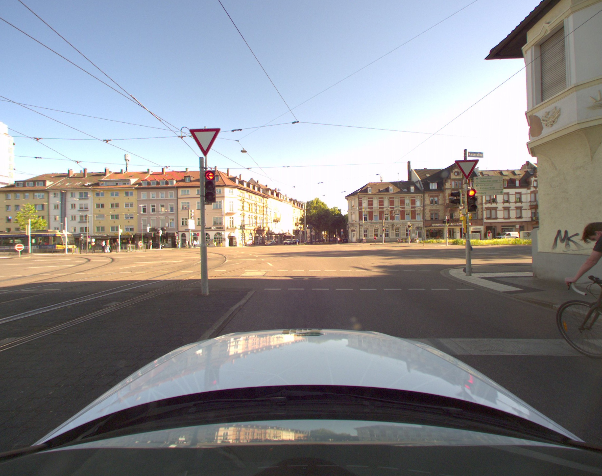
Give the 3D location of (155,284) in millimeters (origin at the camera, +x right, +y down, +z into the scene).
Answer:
(-4719, 1478, 7911)

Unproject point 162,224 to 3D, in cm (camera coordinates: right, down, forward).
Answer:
(-3304, -310, 5827)

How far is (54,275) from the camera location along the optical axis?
10616 mm

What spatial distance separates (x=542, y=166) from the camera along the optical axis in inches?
292

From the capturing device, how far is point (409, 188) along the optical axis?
58.3 meters

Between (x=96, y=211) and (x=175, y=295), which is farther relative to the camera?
(x=96, y=211)

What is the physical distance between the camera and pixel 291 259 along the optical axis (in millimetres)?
15411

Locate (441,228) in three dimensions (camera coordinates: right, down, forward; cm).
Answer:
(3272, -227, 5723)

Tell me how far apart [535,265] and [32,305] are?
44.3ft

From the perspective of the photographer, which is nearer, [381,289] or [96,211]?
[381,289]

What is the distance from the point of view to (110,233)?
191ft

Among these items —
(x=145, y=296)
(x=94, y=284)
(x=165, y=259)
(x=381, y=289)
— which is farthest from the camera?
(x=165, y=259)

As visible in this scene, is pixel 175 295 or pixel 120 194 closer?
pixel 175 295

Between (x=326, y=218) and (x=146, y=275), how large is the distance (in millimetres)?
61434

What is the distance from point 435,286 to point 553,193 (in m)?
4.26

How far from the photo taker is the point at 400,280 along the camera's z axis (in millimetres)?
8314

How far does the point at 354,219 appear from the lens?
58655 mm

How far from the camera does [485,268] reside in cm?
1045

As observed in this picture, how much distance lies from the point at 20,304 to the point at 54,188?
75032mm

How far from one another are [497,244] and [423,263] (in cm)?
2180

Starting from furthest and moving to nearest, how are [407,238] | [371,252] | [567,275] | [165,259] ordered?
[407,238] → [371,252] → [165,259] → [567,275]

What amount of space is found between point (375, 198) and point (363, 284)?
5318 cm

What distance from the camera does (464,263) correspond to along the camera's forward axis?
13.0 meters
